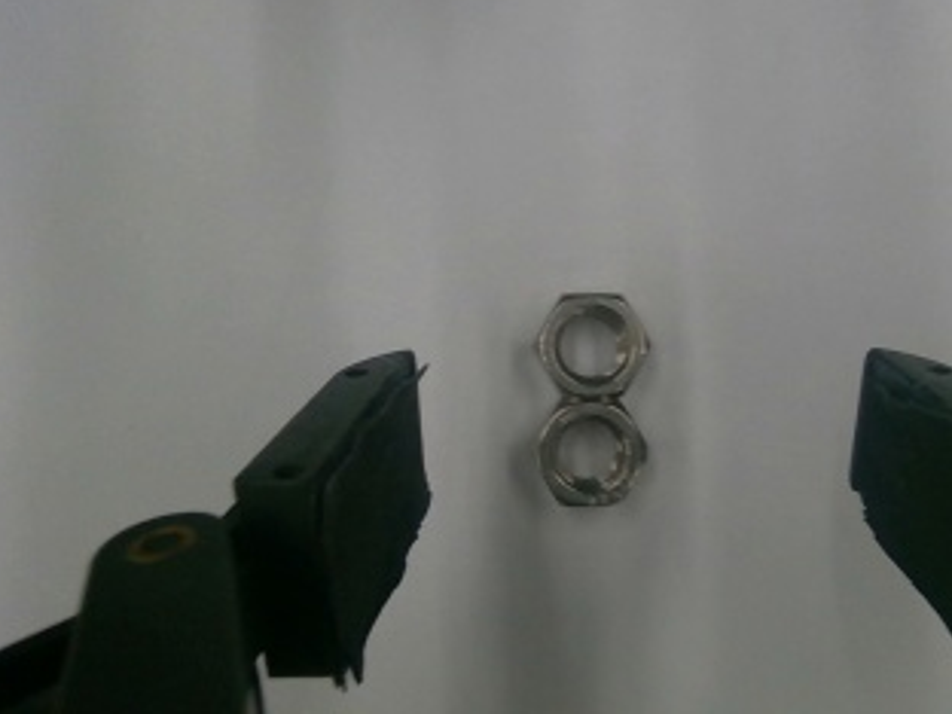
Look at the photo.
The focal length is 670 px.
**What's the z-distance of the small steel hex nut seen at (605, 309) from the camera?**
Approximately 13.1 cm

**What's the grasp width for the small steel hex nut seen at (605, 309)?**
Approximately 2.1 cm

